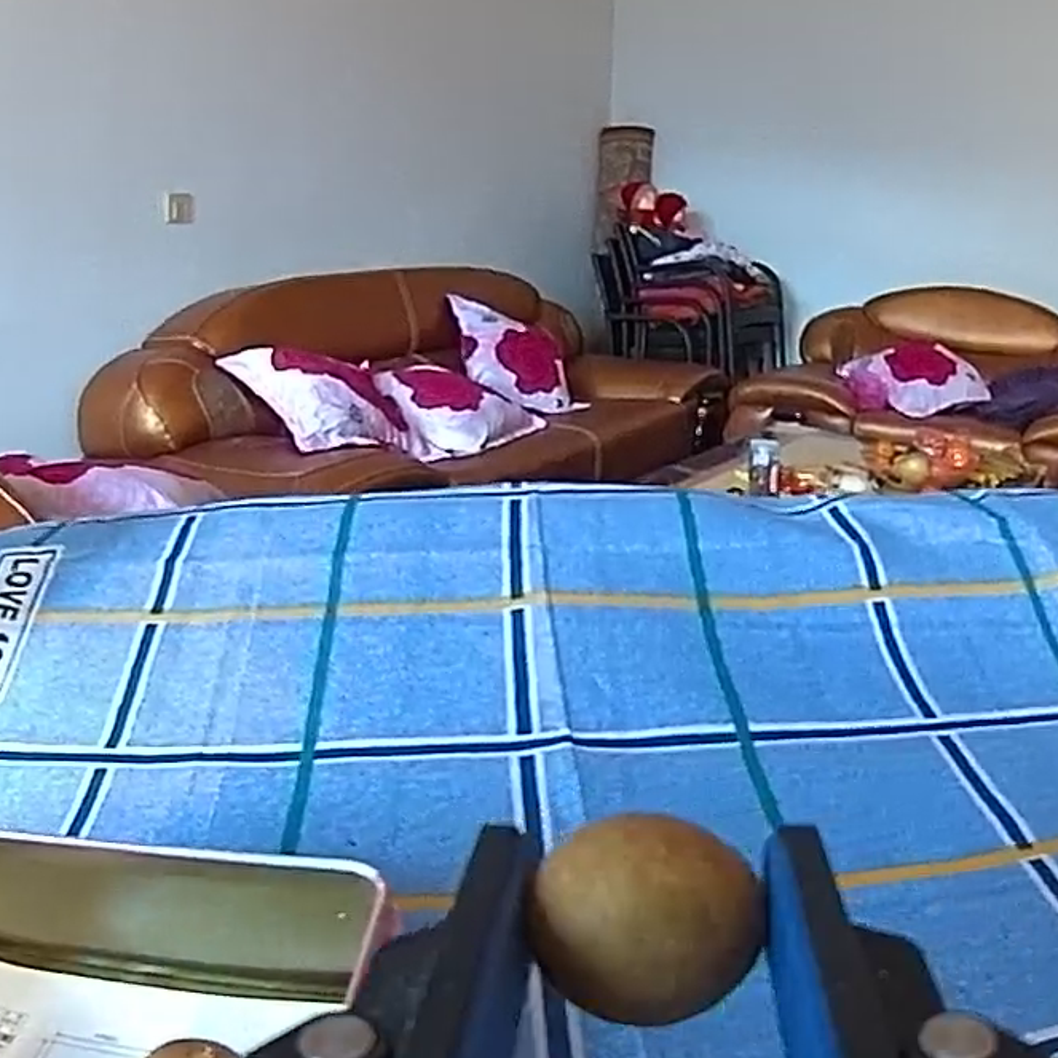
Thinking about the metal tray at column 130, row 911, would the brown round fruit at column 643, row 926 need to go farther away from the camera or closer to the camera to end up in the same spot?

farther

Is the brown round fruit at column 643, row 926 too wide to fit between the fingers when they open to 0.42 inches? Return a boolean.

true

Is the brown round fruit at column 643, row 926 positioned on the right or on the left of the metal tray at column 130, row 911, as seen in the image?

right

